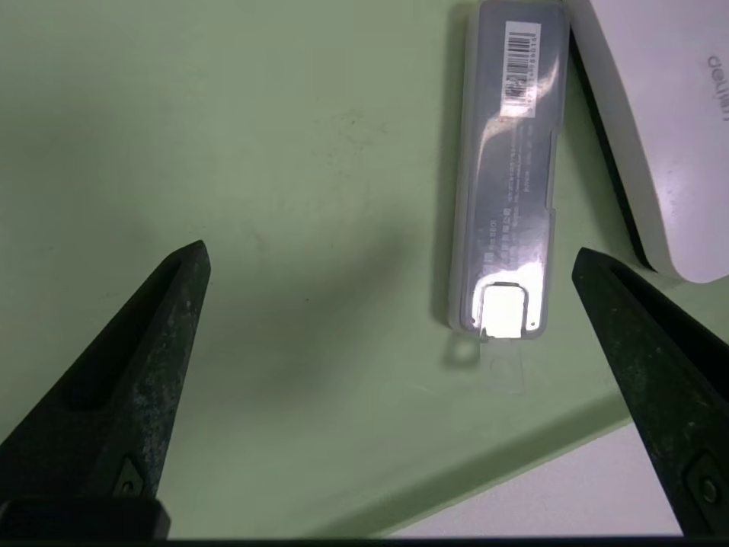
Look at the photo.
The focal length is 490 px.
The green tray at pixel (94, 152) has a depth from the camera of 18cm.
Looking through the camera, the white oblong case at pixel (704, 135) is about 17cm away.
The distance from the camera to the point at (322, 270) comes out to 19cm.
The point at (571, 334) has a depth from the camera of 20cm.
Looking through the camera, the point at (192, 510) is about 19cm away.
By my estimate, the point at (605, 505) is 21cm from the camera.
The photo places the point at (490, 351) at a depth of 20cm.
The camera depth at the point at (425, 65) is 19cm.
